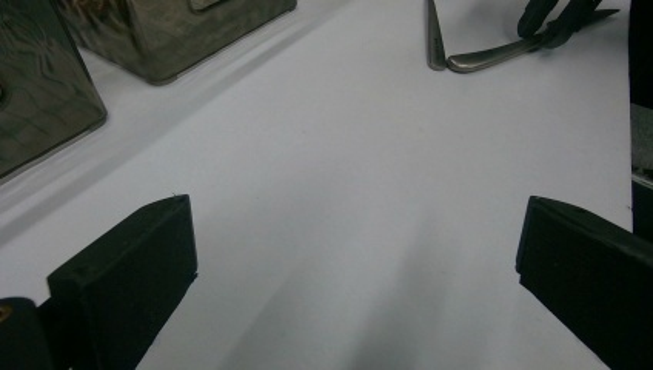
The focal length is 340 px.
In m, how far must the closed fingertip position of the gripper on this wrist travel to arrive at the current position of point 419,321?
0.055

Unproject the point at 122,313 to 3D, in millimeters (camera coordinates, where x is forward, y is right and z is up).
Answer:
(62, -38, -24)

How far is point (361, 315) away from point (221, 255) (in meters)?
0.062

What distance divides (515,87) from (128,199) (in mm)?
256

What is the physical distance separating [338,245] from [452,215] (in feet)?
0.197

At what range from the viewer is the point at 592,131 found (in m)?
0.216

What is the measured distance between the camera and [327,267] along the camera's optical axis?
0.141m

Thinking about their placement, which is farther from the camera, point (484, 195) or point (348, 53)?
point (348, 53)

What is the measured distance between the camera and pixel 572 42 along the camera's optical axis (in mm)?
294

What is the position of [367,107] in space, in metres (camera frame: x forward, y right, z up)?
(0.210, 0.025, 0.049)

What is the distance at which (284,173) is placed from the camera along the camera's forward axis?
0.171 metres

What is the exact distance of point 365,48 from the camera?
0.254 meters

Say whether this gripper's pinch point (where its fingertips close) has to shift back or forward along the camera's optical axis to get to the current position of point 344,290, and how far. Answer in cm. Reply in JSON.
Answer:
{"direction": "forward", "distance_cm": 2.2}

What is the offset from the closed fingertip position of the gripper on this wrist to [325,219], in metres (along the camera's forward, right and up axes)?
(0.042, -0.010, -0.008)

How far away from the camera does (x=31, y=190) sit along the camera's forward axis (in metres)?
0.150

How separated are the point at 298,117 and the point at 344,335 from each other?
12.3cm

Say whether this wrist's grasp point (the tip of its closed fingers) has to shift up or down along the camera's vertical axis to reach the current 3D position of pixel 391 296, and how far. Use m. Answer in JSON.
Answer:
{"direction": "down", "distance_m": 0.038}

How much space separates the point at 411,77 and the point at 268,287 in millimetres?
176

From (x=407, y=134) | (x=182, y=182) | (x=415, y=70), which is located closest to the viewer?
(x=182, y=182)

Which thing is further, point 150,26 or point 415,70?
point 415,70

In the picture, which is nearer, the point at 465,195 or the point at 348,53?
the point at 465,195

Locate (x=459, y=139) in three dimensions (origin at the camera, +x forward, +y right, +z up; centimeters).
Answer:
(19.9, 7.9, 2.7)

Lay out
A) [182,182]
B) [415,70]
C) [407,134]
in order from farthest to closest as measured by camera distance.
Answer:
[415,70]
[407,134]
[182,182]

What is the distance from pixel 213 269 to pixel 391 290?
0.241 feet

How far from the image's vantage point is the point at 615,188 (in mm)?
185

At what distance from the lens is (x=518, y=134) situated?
0.680 feet

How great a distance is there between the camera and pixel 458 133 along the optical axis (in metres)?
0.203
